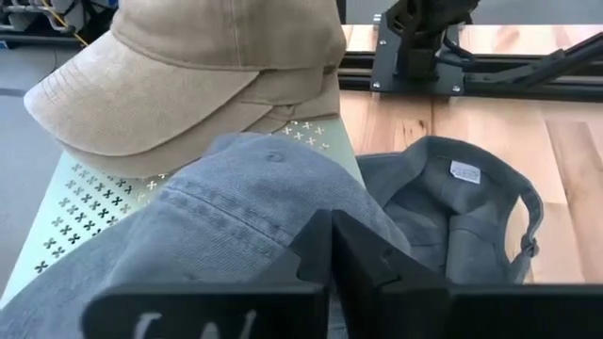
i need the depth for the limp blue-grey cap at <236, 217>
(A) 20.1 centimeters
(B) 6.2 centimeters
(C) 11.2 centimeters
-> (C)
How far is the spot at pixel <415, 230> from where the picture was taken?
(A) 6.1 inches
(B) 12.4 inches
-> (B)
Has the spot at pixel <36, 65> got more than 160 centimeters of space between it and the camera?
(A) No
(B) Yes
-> (B)
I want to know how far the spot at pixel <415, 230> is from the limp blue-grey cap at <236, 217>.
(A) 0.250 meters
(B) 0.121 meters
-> (A)
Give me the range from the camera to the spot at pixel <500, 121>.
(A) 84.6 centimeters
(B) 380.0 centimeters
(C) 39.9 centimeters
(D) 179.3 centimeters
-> (C)
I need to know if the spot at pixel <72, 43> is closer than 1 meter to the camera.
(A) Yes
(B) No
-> (B)
